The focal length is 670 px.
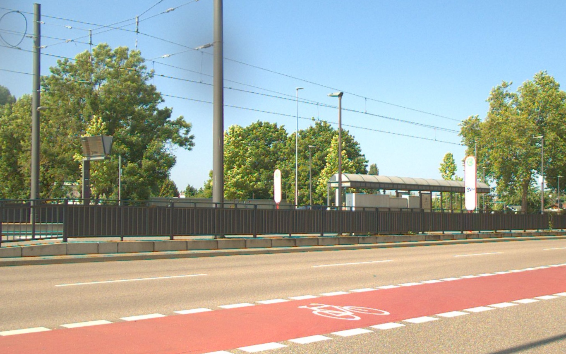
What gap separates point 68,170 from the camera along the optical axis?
63.2m

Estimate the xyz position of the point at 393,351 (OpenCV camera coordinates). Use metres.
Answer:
(1.16, 1.75, 6.92)

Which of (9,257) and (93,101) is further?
(93,101)

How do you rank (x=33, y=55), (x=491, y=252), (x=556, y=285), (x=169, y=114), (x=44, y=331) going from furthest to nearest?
(x=169, y=114)
(x=33, y=55)
(x=491, y=252)
(x=556, y=285)
(x=44, y=331)

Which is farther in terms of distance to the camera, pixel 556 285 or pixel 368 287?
pixel 556 285

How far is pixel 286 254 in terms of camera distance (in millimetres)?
19435

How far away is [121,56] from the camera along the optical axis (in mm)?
63650

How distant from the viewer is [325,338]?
7598mm

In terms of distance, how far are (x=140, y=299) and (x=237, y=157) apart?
48765 mm

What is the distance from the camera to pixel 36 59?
2784 centimetres

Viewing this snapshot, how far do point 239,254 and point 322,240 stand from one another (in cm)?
378

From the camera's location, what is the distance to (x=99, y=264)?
50.8 ft

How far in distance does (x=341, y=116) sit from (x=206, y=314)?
14289mm

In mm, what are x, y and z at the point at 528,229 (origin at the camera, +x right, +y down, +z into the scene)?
(11911, 2392, 31532)

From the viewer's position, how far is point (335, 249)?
20939 mm

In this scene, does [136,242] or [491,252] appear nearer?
[136,242]

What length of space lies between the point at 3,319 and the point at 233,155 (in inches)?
1983

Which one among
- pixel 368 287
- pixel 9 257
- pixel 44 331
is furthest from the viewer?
pixel 9 257

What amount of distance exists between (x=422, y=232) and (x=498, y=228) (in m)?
6.10

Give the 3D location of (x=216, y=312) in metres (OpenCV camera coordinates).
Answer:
(-0.91, 1.78, 9.25)

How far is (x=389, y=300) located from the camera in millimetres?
10514

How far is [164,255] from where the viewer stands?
55.5 ft

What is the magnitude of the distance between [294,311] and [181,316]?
64.1 inches
